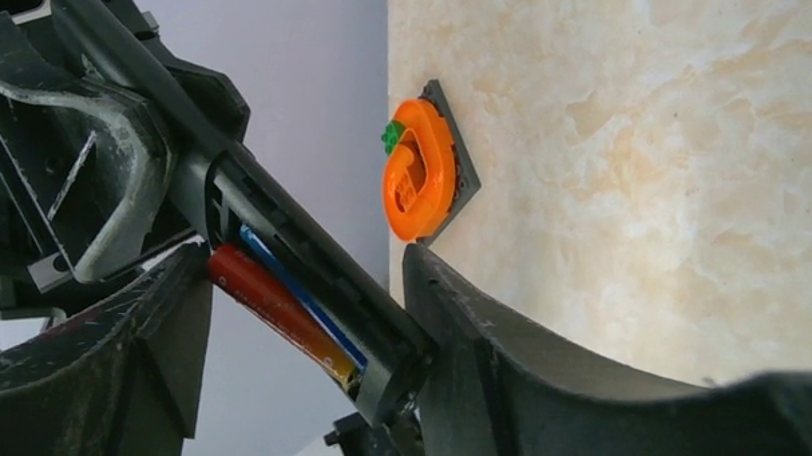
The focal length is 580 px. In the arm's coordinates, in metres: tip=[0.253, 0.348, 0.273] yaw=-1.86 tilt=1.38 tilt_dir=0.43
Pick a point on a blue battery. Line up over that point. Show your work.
Blue battery: pixel (315, 309)
Going straight down, the gripper lands: right of the picture
Offset right in the picture ≈ 0.031 m (as if seen from straight overhead; perspective puts the point's pixel left of the landing spot)
Offset up in the picture ≈ -0.005 m
Picture right, in the arm's axes = (cos(yaw), sin(yaw)) = (cos(-1.86), sin(-1.86)) = (-0.285, -0.958)
Picture up, in the arm's axes = (-sin(yaw), cos(yaw)) = (0.958, -0.285)
Move = offset right * picture right + offset up * picture up = 0.031 * (-0.285, -0.958) + (-0.005) * (0.958, -0.285) = (-0.014, -0.028) m
Target = tip + move = (0.253, 0.348) + (-0.014, -0.028) = (0.239, 0.320) m
Distance to move = sqrt((-0.014)^2 + (-0.028)^2) = 0.031 m
Already lined up (within 0.02 m)? 0.031 >= 0.02, so no
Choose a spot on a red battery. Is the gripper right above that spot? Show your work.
Red battery: pixel (276, 310)
Going straight down, the gripper lands: right of the picture
Offset right in the picture ≈ 0.020 m (as if seen from straight overhead; perspective puts the point's pixel left of the landing spot)
Offset up in the picture ≈ -0.009 m
Picture right, in the arm's axes = (cos(yaw), sin(yaw)) = (cos(-1.86), sin(-1.86)) = (-0.285, -0.958)
Picture up, in the arm's axes = (-sin(yaw), cos(yaw)) = (0.958, -0.285)
Move = offset right * picture right + offset up * picture up = 0.020 * (-0.285, -0.958) + (-0.009) * (0.958, -0.285) = (-0.014, -0.017) m
Target = tip + move = (0.253, 0.348) + (-0.014, -0.017) = (0.239, 0.331) m
Distance to move = sqrt((-0.014)^2 + (-0.017)^2) = 0.022 m
Lined up (within 0.02 m)? 0.022 >= 0.02, so no
